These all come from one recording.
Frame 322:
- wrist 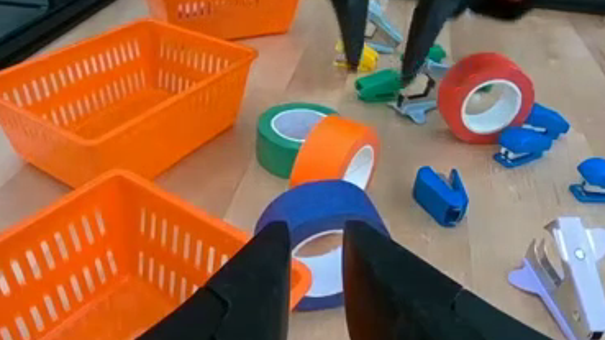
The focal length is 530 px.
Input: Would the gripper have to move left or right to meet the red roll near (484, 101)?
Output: Right, I think.
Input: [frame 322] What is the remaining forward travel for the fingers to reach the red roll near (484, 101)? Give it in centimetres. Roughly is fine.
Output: Something like 26 cm.
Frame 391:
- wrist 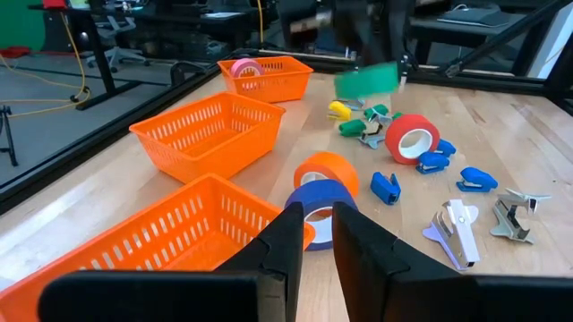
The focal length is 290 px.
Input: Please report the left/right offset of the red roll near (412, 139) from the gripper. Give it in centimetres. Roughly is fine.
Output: For the red roll near (412, 139): 14 cm right.
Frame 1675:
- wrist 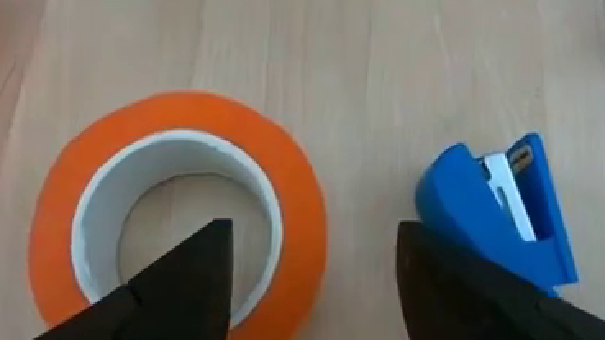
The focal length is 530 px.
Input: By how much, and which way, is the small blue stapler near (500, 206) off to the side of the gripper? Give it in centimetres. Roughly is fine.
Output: From here, 4 cm right.
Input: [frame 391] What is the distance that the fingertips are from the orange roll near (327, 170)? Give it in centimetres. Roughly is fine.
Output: Close to 16 cm.
